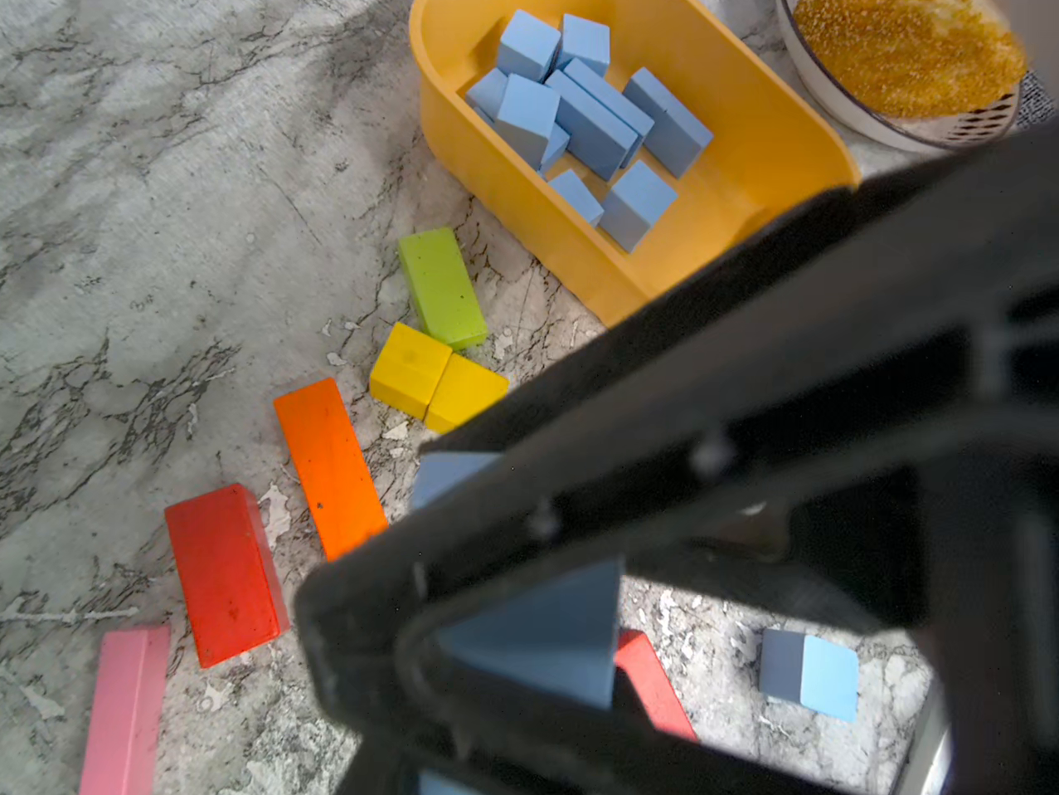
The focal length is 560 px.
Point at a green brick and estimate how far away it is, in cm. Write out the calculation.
Location: (441, 285)
Endpoints: (412, 301), (471, 281)
Apparent size = √((471 − 412)² + (301 − 281)²) = 62 px
Real size ≈ 3.1 cm
Distance from the camera = focal length × real size ÷ apparent size = 560 × 3.1 ÷ 62 = 28.0 cm
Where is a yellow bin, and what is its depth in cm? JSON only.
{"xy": [754, 129], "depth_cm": 33.0}
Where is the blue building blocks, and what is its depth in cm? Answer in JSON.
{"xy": [589, 112], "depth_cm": 31.1}
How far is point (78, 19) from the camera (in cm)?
29.0
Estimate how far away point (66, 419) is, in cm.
23.8
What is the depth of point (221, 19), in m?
0.310
